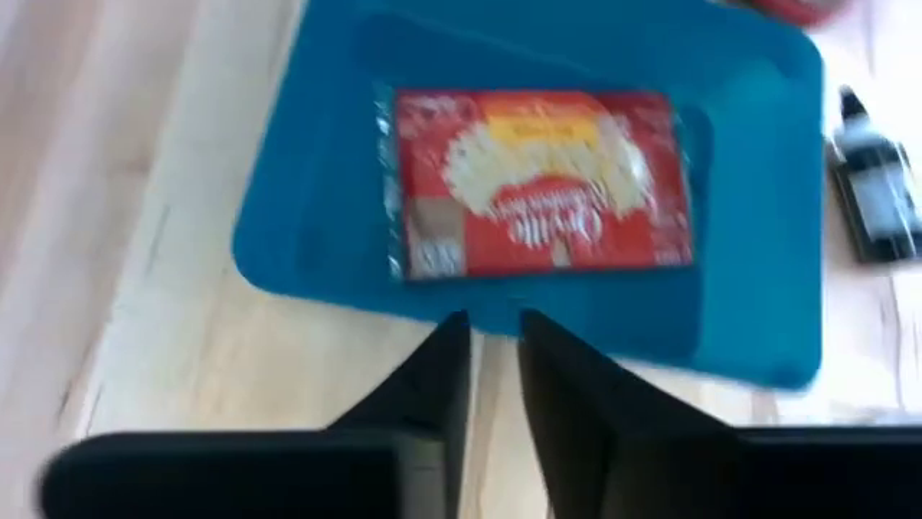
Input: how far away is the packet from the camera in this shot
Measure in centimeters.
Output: 24.7
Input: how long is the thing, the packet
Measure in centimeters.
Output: 16.0
